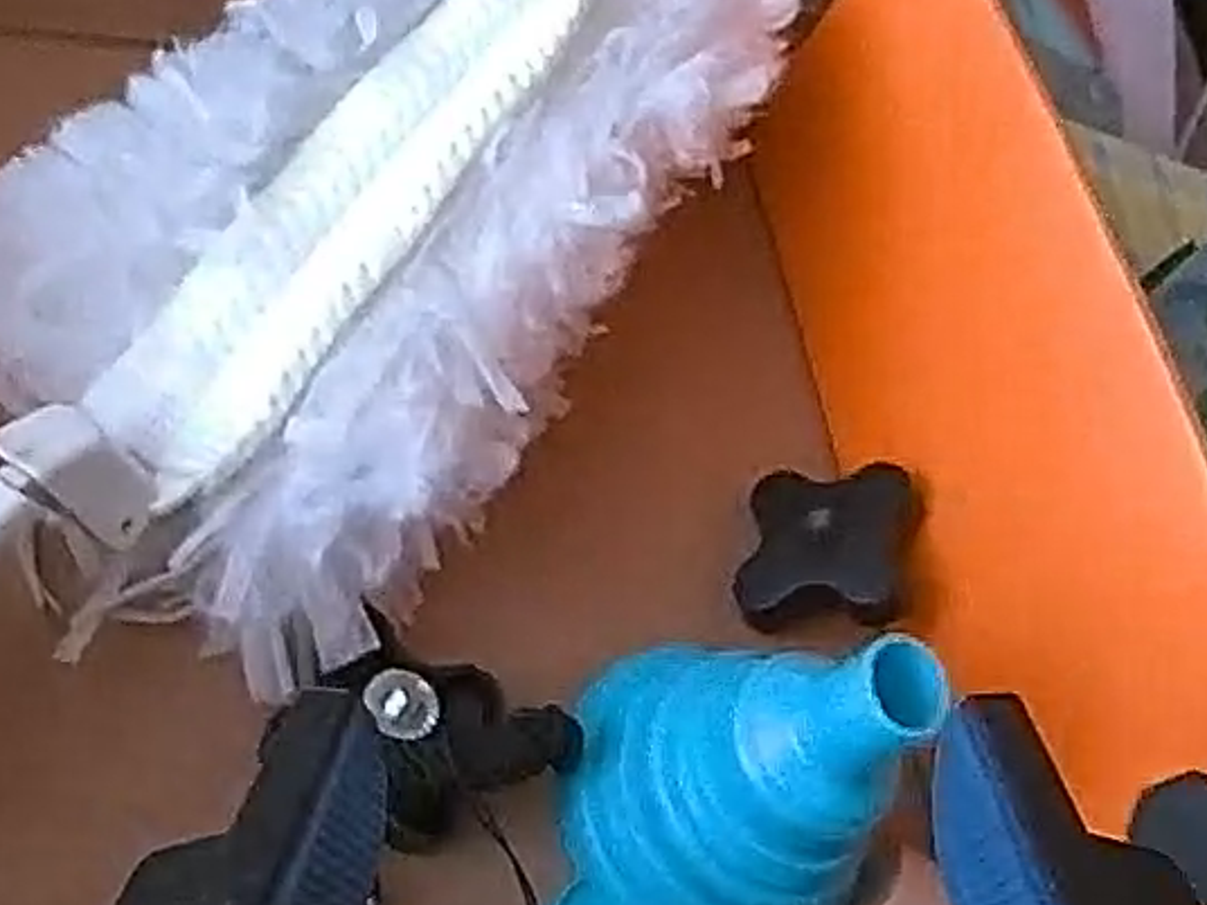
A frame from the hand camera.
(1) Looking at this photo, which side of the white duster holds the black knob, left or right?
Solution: Right.
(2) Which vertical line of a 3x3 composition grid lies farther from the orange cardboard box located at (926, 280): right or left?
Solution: Left.
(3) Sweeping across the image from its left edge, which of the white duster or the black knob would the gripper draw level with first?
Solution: The white duster.
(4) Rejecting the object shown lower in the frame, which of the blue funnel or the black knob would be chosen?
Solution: The black knob.
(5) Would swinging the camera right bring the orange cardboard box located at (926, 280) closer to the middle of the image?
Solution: Yes.
